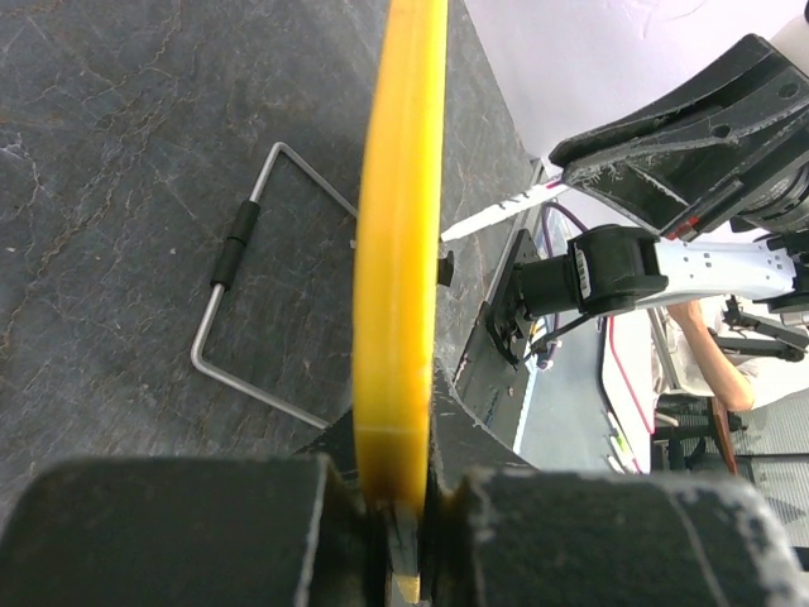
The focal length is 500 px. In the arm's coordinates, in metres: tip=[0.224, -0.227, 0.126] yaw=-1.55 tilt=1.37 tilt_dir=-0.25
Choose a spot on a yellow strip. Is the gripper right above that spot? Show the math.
Yellow strip: at (400, 196)
Spot straight below the gripper: (183, 411)
Error right in the picture ≈ -0.074 m (as if seen from straight overhead; perspective puts the point's pixel right of the landing spot)
Error up in the picture ≈ -0.001 m
Picture right, in the arm's axes = (cos(yaw), sin(yaw)) = (cos(-1.55), sin(-1.55)) = (0.021, -1.000)
Picture up, in the arm's axes = (-sin(yaw), cos(yaw)) = (1.000, 0.021)
Move = error right × picture right + error up × picture up = -0.074 × (0.021, -1.000) + (-0.001) × (1.000, 0.021) = (-0.003, 0.074) m
Goal = tip + move = (0.224, -0.227) + (-0.003, 0.074) = (0.221, -0.153) m
Length of the move = √((-0.003)² + 0.074²) = 0.074 m
Lined up (within 0.02 m)? 0.074 ≥ 0.02, so no
